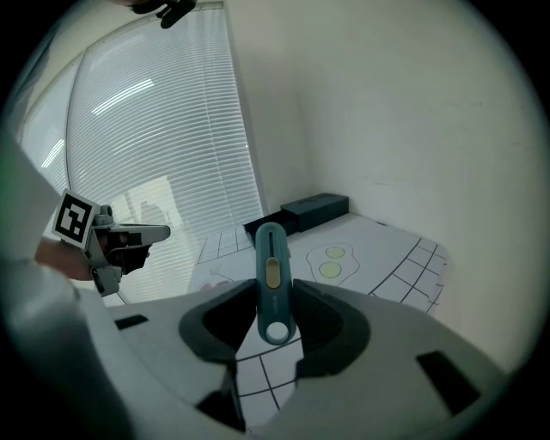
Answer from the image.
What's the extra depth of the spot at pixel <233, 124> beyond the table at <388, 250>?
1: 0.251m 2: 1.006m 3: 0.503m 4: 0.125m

1

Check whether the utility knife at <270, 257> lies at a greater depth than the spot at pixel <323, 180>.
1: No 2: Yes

1

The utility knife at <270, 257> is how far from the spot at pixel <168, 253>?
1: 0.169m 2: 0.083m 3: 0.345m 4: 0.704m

4

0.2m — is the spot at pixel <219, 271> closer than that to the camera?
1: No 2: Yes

1

